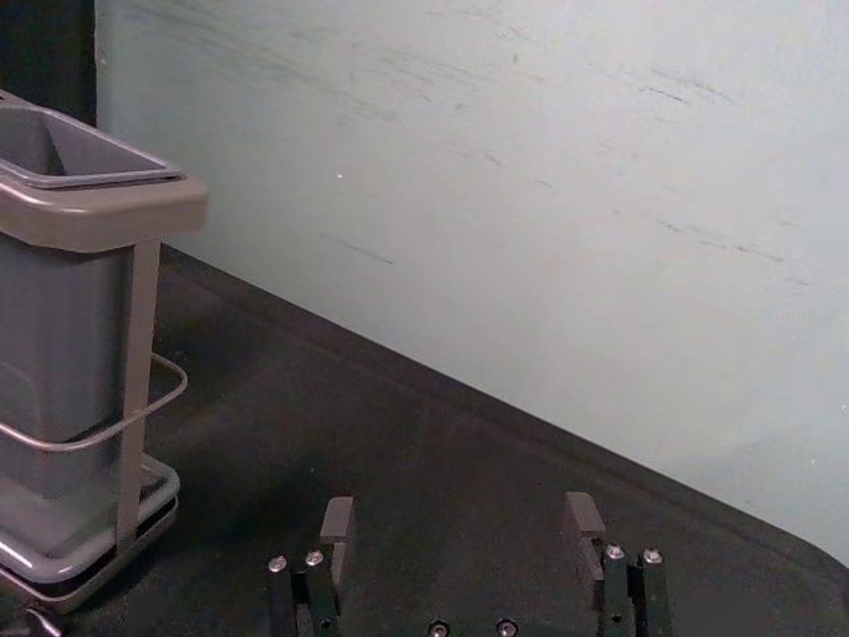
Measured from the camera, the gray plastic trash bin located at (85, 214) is 13.1 cm away.
